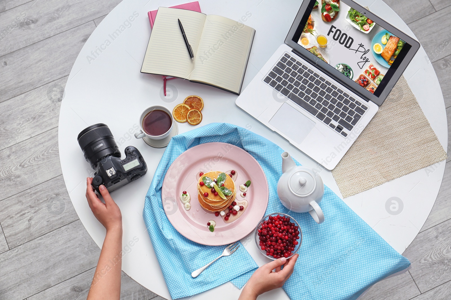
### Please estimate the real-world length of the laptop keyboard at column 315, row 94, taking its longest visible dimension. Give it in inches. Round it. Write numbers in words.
Eleven inches.

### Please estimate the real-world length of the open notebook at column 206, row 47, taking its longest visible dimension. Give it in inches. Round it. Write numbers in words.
Eleven inches.

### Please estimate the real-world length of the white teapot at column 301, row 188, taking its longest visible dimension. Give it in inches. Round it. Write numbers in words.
Eight inches.

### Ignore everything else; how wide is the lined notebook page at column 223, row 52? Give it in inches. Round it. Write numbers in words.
Five inches.

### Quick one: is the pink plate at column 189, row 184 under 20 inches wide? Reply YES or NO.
YES.

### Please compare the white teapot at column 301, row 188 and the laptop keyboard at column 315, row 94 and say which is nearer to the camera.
The white teapot.

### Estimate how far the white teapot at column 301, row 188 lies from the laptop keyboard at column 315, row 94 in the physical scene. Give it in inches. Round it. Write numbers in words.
Twelve inches.

